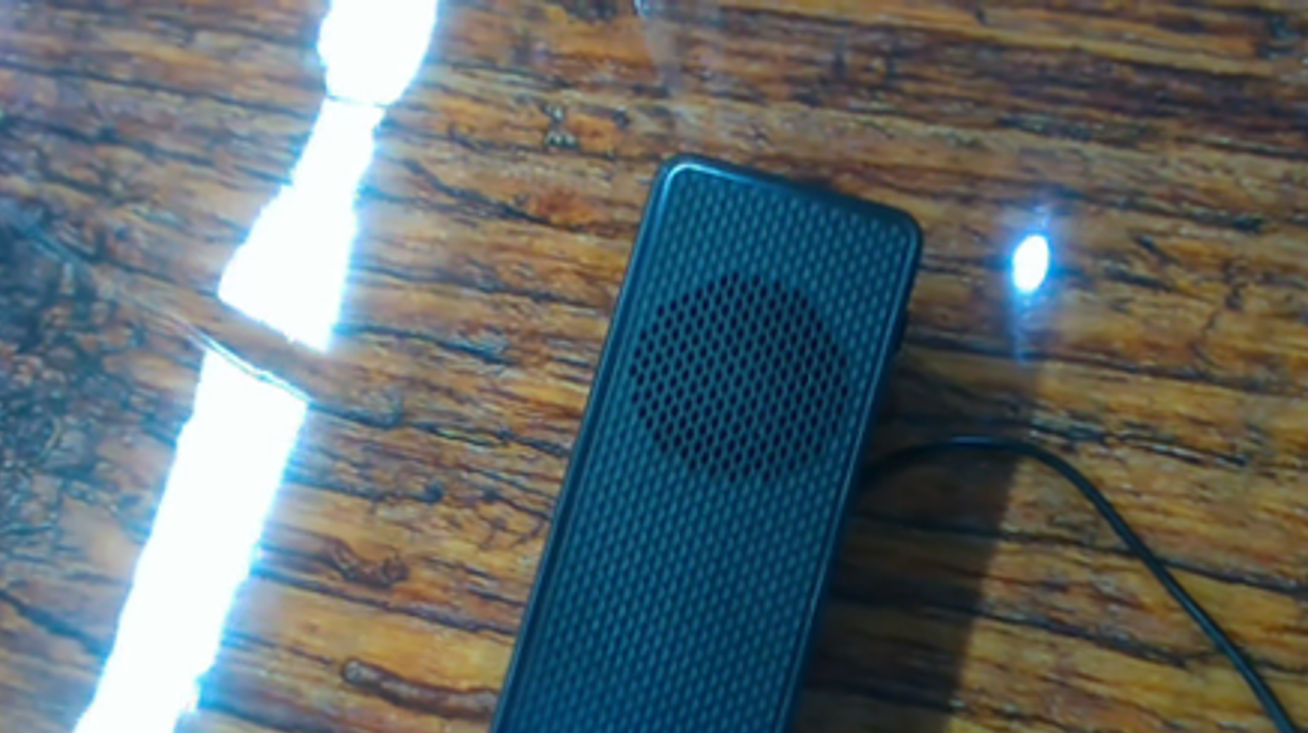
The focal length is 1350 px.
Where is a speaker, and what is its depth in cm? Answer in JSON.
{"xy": [651, 689], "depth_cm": 27.1}
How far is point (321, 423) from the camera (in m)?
0.35
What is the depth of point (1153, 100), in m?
0.33
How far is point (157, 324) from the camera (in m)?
0.37
